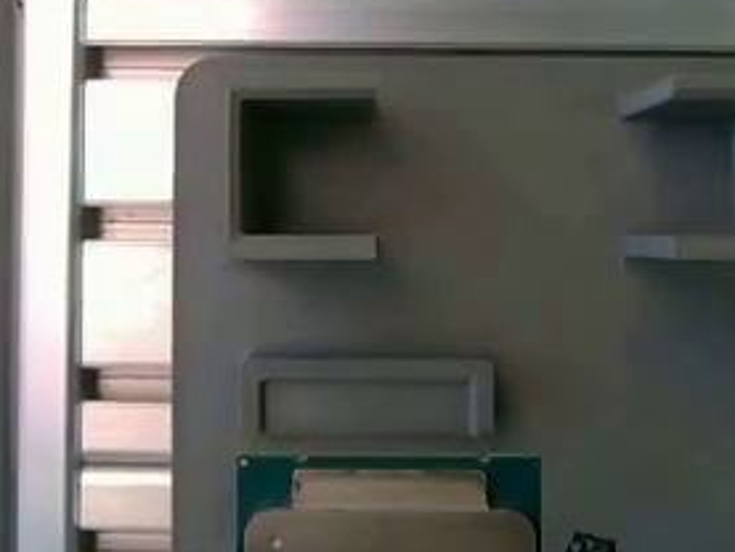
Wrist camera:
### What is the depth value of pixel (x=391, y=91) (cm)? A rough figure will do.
25 cm from the camera.

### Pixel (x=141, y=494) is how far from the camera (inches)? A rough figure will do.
Approximately 10 in.

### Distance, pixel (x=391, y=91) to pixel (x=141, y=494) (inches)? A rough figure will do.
It's about 5 in.

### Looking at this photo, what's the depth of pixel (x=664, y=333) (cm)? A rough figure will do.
Maybe 26 cm.

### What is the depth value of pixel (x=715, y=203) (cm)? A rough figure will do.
I'd estimate 26 cm.

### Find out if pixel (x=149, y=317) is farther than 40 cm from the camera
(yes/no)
No.

